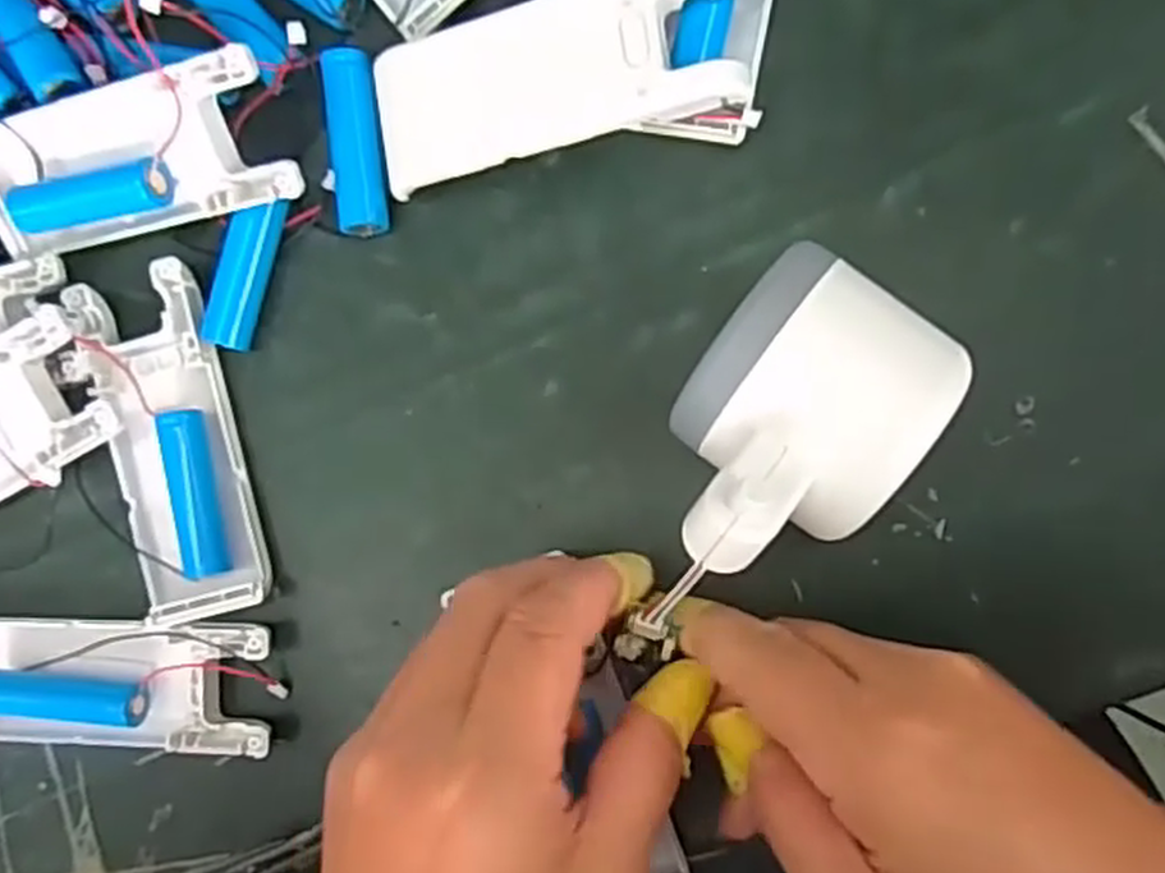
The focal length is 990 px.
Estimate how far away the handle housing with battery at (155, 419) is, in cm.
30.2
